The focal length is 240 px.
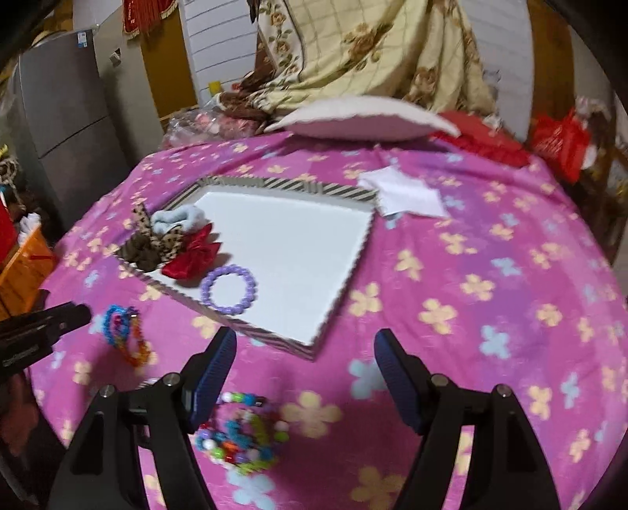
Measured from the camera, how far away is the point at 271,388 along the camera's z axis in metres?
0.18

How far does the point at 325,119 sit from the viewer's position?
1.415 ft

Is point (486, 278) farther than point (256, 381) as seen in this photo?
Yes

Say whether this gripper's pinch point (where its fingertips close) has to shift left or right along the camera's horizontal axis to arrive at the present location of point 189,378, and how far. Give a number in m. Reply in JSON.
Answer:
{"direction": "left", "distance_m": 0.042}

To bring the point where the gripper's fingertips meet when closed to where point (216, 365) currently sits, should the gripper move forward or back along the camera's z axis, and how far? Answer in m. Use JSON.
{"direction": "back", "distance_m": 0.044}

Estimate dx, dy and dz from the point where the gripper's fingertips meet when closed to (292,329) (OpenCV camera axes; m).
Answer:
(-0.010, 0.019, 0.084)

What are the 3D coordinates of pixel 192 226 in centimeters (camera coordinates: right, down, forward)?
(-15.4, -5.9, 30.8)

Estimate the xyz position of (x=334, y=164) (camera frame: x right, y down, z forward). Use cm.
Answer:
(6.5, -21.3, 45.6)

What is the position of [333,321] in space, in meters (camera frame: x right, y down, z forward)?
(0.027, 0.049, 0.214)

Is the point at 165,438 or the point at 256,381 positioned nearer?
the point at 165,438

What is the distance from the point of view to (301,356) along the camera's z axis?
0.19 m

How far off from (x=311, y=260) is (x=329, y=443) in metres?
0.19

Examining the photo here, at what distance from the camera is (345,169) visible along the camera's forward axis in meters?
0.44

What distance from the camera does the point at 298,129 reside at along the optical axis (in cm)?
47.2

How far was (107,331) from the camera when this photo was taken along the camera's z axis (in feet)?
0.73

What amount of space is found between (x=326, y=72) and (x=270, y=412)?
1027mm

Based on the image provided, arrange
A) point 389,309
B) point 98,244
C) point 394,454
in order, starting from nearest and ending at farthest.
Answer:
1. point 394,454
2. point 389,309
3. point 98,244

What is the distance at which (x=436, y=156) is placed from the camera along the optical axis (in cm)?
41.0

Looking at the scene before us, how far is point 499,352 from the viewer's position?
16.1 cm

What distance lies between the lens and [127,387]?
179mm

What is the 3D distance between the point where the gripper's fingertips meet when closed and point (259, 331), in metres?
0.06

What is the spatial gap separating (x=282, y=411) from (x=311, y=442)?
0.04 m

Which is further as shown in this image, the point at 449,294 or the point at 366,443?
the point at 449,294

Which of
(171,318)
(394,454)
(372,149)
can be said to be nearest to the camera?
(394,454)

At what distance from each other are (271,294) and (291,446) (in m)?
0.15

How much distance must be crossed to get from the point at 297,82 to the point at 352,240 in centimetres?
86.0

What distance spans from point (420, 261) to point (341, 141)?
0.45m
